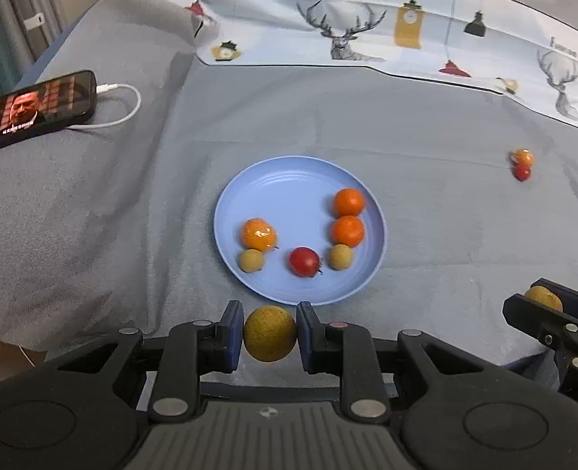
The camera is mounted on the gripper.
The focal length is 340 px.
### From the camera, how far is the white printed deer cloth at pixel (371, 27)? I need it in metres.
0.598

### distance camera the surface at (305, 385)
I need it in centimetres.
31.4

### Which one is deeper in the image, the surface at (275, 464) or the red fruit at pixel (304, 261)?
red fruit at pixel (304, 261)

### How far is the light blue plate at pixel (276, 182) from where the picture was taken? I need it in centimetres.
41.2

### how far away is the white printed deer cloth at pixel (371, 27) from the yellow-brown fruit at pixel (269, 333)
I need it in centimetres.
69.2

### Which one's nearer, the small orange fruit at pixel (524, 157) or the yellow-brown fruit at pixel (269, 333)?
yellow-brown fruit

